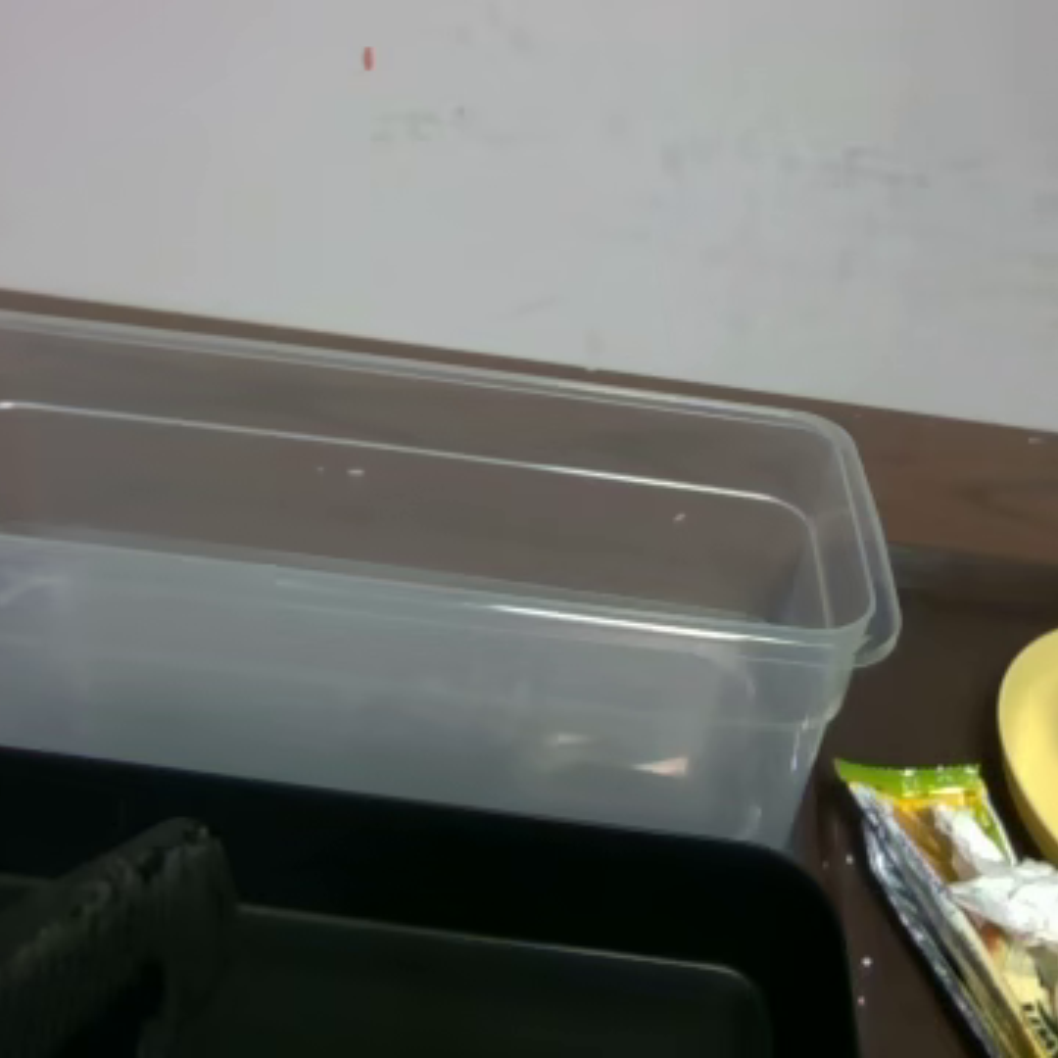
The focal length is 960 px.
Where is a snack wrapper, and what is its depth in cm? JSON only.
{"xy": [994, 912], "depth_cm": 25.4}
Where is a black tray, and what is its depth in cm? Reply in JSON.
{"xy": [454, 930], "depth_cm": 26.3}
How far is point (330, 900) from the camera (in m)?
0.261
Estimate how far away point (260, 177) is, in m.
0.563
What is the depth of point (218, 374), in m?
0.329
